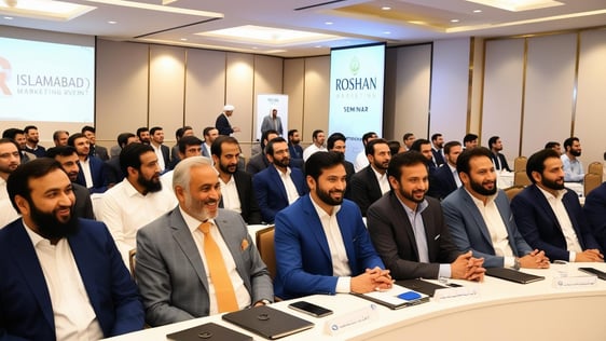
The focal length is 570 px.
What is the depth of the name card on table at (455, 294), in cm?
254.7
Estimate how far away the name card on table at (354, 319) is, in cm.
213.3
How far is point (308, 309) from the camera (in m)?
2.320
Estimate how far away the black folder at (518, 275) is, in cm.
298.9
